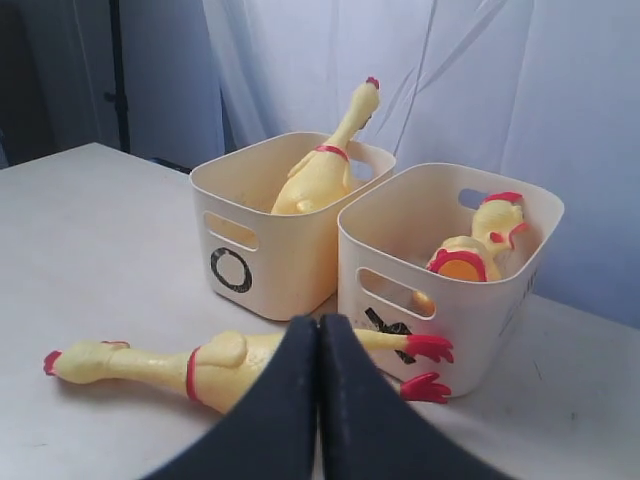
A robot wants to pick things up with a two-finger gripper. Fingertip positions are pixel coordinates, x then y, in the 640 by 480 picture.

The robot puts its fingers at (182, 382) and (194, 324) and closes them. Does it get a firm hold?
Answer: No

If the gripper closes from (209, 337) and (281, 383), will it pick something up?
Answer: Yes

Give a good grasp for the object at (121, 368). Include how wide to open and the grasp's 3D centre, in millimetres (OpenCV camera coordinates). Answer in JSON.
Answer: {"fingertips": [[141, 412], [161, 350]], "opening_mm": 75, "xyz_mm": [-154, 148, 459]}

